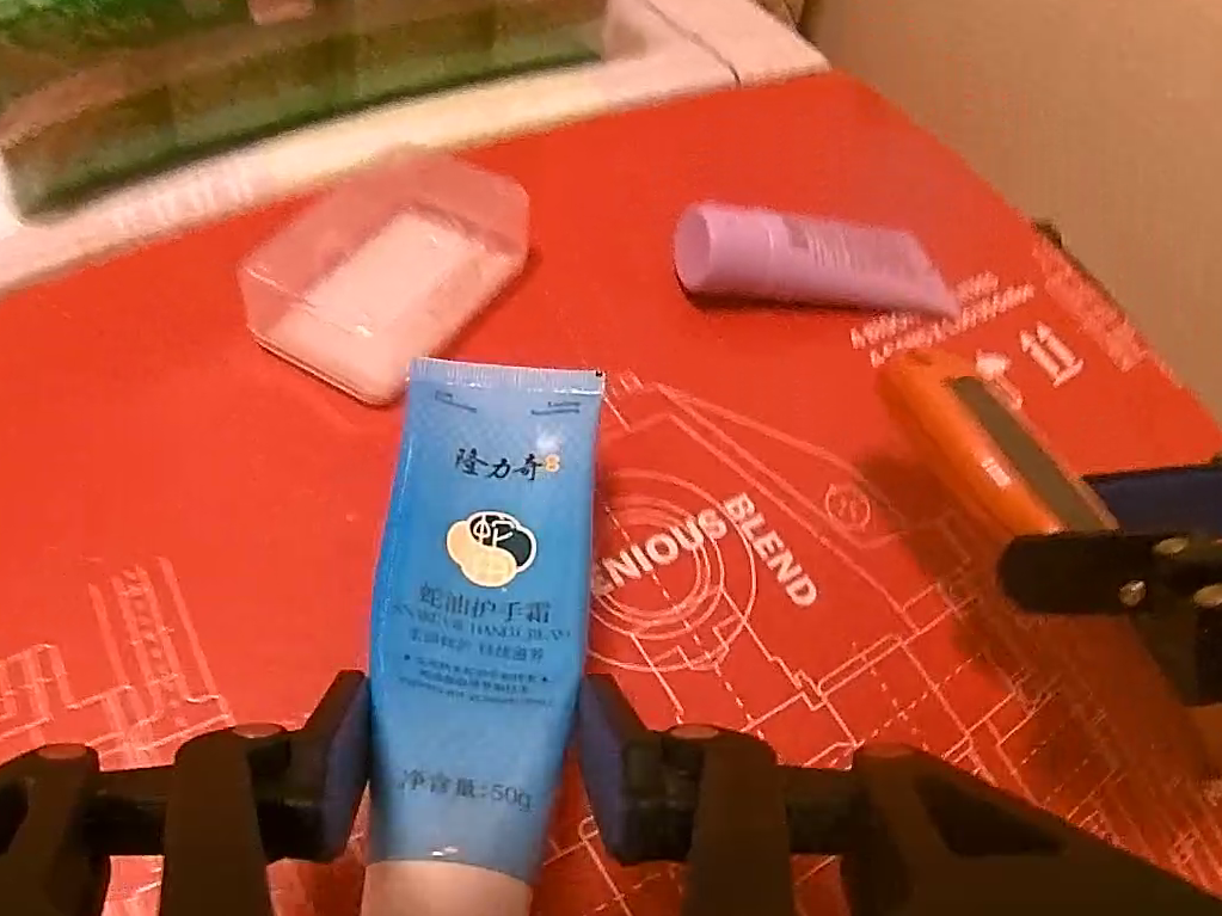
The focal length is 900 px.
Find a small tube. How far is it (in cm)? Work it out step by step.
Position in the image: (481, 592)
Edge pixels: (371, 643), (583, 659)
Size in the image = √((583 - 371)² + (659 - 643)²) = 213 px
Real size ≈ 3.9 cm
Distance from the camera = focal length × real size / size in the image = 900 × 3.9 / 213 = 16.5 cm
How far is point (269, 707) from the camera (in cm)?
20.7
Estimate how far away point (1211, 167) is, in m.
0.56
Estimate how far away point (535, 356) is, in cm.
27.5
